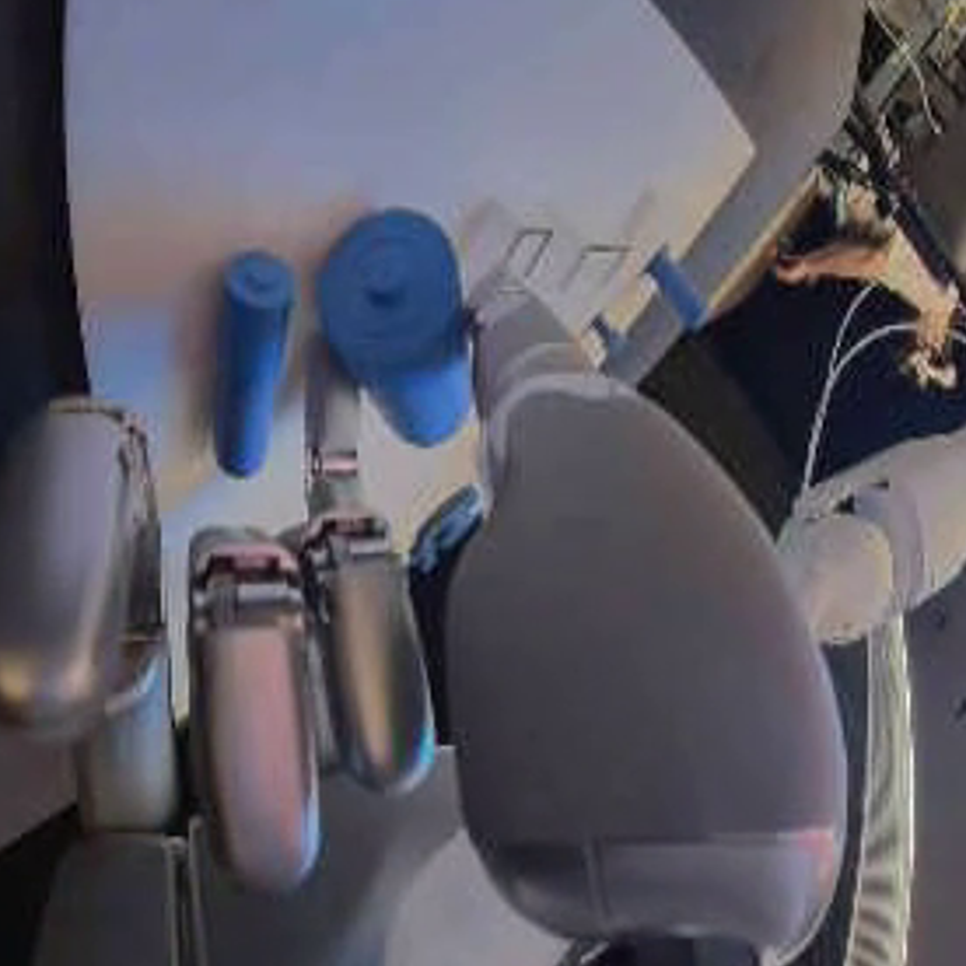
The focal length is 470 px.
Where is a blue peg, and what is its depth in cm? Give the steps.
Position in the image: (253, 362)
Opposite edges: (243, 475), (260, 255)
Apparent span = √((260 − 243)² + (475 − 255)²) = 221 px
Real span ≈ 4.7 cm
Depth = focal length × real span / apparent span = 470 × 4.7 / 221 = 10.0 cm
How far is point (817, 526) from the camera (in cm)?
29.2
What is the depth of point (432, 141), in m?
0.100
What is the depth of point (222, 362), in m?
0.093
